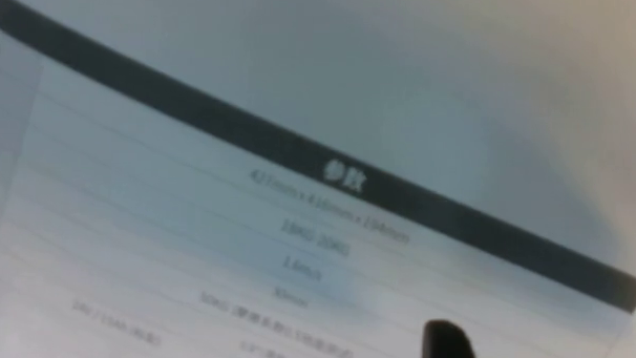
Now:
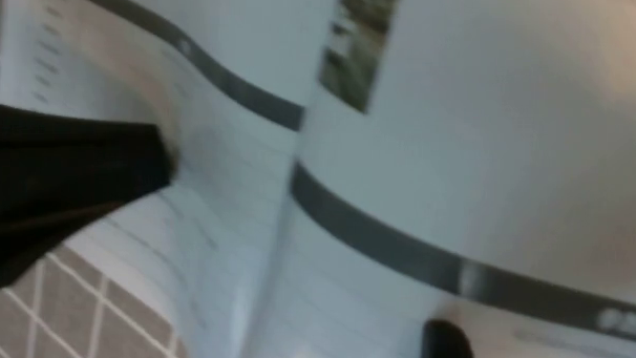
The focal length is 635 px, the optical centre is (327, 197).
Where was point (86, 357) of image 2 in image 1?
out of view
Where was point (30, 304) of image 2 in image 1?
out of view
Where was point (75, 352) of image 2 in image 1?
out of view
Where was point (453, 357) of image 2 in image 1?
on the gripper
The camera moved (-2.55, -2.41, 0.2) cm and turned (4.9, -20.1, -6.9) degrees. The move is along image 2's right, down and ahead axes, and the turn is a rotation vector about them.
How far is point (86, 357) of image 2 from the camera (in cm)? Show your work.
In image 1: out of view, so can't triangulate
Depth ~ 30.7 cm
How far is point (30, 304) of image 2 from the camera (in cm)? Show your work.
In image 1: out of view, so can't triangulate
Depth ~ 33.2 cm
